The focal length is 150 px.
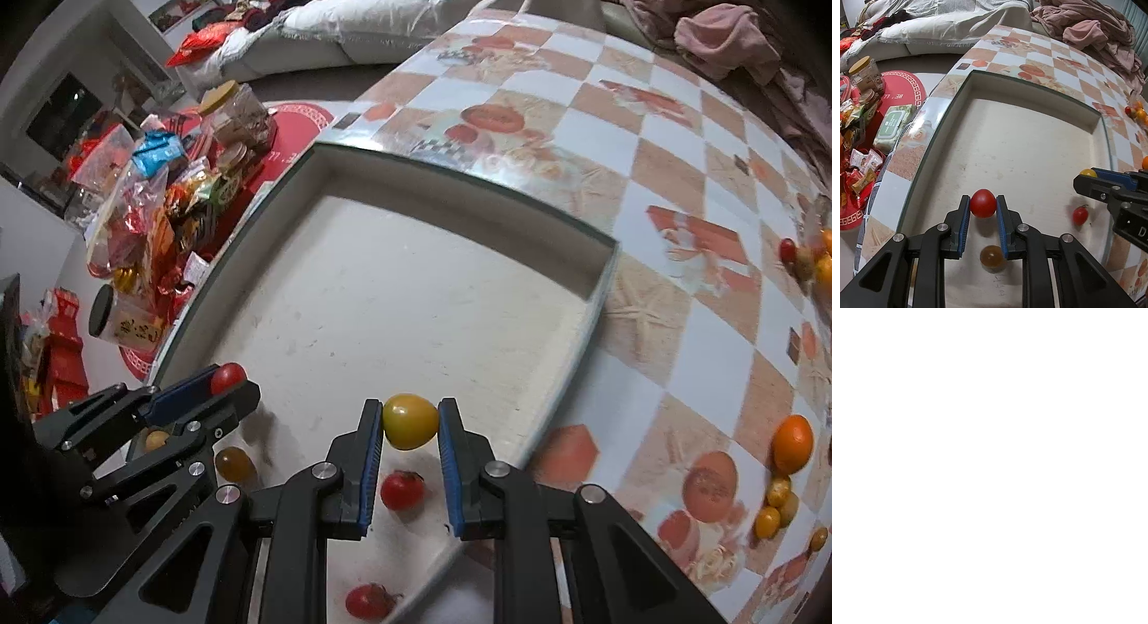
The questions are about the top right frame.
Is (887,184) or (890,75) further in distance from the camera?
(890,75)

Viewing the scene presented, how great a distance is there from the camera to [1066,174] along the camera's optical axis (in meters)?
0.16

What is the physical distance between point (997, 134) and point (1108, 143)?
15.4cm

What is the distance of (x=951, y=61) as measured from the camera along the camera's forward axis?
1088 mm

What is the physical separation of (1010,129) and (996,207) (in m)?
0.10

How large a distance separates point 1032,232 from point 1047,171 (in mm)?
100

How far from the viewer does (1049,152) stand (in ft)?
0.57

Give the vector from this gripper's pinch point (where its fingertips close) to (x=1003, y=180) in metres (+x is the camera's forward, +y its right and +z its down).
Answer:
(0.024, 0.019, -0.014)

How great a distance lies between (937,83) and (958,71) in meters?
0.91

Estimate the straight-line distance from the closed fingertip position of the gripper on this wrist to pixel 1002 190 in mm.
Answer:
27

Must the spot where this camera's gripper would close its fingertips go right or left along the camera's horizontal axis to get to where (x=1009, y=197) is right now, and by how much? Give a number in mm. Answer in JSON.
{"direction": "right", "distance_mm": 26}

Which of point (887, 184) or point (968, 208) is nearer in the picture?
point (968, 208)

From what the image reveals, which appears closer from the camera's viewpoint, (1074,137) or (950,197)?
(950,197)

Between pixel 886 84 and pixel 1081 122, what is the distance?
2.433ft

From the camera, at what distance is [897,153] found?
15.6 cm

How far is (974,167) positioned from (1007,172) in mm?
36

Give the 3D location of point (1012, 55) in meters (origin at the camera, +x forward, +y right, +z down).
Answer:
(0.273, 0.045, -0.219)

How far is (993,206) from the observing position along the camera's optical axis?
11.1cm

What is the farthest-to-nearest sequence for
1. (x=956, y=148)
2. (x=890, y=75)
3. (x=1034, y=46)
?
(x=890, y=75)
(x=1034, y=46)
(x=956, y=148)

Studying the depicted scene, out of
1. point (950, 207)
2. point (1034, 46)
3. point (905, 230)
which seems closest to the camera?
point (905, 230)

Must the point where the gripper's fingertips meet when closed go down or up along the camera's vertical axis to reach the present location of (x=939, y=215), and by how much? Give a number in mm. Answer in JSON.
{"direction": "down", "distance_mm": 20}

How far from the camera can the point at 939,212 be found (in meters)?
0.13

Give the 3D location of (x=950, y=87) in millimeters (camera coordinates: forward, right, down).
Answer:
(210, -69, -107)

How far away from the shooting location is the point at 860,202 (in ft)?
0.80

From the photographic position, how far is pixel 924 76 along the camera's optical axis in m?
1.00

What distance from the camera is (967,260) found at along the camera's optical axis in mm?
112

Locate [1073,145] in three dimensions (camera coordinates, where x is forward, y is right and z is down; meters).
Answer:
(0.184, 0.113, -0.013)
